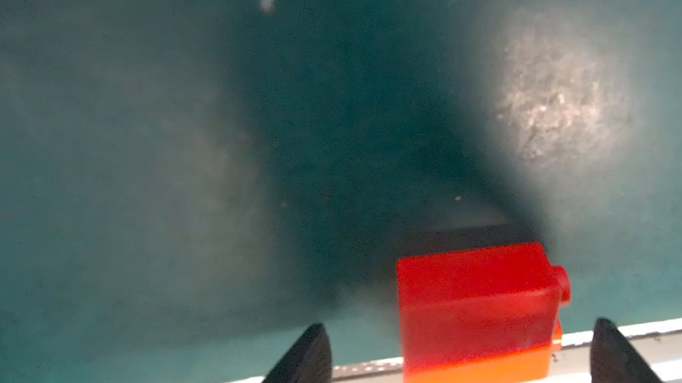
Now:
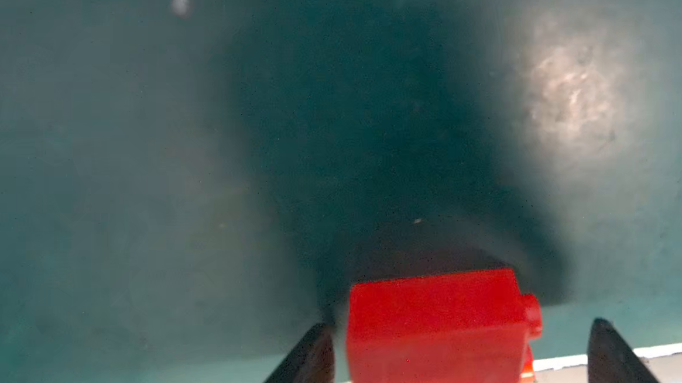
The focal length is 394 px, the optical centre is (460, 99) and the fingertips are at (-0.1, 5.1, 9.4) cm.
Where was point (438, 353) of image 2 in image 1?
[480, 317]
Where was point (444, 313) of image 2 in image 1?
[483, 280]
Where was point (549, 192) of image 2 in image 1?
[574, 171]
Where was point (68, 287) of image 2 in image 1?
[142, 265]
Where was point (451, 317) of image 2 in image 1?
[489, 284]
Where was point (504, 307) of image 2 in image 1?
[536, 275]
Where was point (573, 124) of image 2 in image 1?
[596, 108]
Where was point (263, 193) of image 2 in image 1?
[323, 174]
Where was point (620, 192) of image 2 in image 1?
[636, 170]
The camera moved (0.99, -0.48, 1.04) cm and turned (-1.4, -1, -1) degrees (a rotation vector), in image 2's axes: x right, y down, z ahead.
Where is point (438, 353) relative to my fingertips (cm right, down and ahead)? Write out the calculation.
Same point in image 1: (480, 317)
Lens distortion: small
With the camera's turn undone = (480, 317) rotated by (1.4, 1, 1) degrees = (483, 305)
Shift in y = 305 − 353 = -48 px
Pixels from centre = 305 − 99 = 206 px
Depth = (focal length × move down − pixels from centre × move ahead) / shift = (394 × (-0.48) − 206 × 1.04) / (-48) = (-189.12 − 214.24) / (-48) = -403.36 / (-48) = 8.4 cm
Right of the camera ≈ -0.5 cm
Down from the camera ≈ 5.0 cm
From the fingertips = (right, down, depth) − fingertips = (-0.5, 5.0, 8.4) − (-0.1, 5.1, 9.4) = (-0.4, -0.1, -1.0) cm
Would the fingertips close on that exact spot? yes
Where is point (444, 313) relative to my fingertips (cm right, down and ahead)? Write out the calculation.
Same point in image 1: (483, 280)
Lens distortion: small
With the camera's turn undone = (483, 280) rotated by (1.4, 1, 1) degrees = (487, 269)
Shift in y = 269 − 313 = -44 px
Pixels from centre = 269 − 99 = 170 px
Depth = (focal length × move down − pixels from centre × move ahead) / shift = (394 × (-0.48) − 170 × 1.04) / (-44) = (-189.12 − 176.8) / (-44) = -365.92 / (-44) = 8.3 cm
Right of the camera ≈ -0.3 cm
Down from the camera ≈ 4.2 cm
From the fingertips = (right, down, depth) − fingertips = (-0.3, 4.2, 8.3) − (-0.1, 5.1, 9.4) = (-0.2, -0.9, -1.1) cm
Would the fingertips close on that exact spot? maybe
